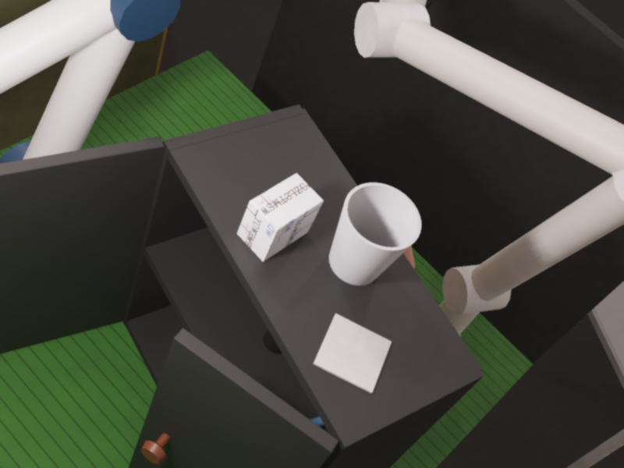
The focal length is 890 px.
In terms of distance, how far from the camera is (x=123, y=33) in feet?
2.994

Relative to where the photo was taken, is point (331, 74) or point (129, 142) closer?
point (129, 142)

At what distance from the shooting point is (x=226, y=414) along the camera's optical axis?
2.777 feet

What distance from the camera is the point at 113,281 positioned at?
1.122 m

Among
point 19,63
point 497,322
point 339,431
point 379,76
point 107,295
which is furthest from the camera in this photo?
point 497,322

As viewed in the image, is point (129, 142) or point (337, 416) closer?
point (337, 416)

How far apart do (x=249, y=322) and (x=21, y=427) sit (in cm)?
32.5

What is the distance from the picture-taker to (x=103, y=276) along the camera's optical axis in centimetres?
109.9

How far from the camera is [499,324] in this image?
1.693 meters

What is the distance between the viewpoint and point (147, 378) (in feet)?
3.920

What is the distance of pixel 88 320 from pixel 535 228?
591mm

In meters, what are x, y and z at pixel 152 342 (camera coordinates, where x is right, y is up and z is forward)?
(-0.218, -0.148, 1.212)

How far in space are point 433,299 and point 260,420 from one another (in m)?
0.223

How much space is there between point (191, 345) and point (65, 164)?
0.751ft

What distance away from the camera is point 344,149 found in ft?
5.754

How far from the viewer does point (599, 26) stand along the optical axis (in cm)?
125.7

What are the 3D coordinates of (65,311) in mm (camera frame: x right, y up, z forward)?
(-315, -99, 1132)

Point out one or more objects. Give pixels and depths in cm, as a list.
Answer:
- box (279, 217): 84.1 cm
- tile (352, 353): 84.5 cm
- cup (377, 225): 89.9 cm
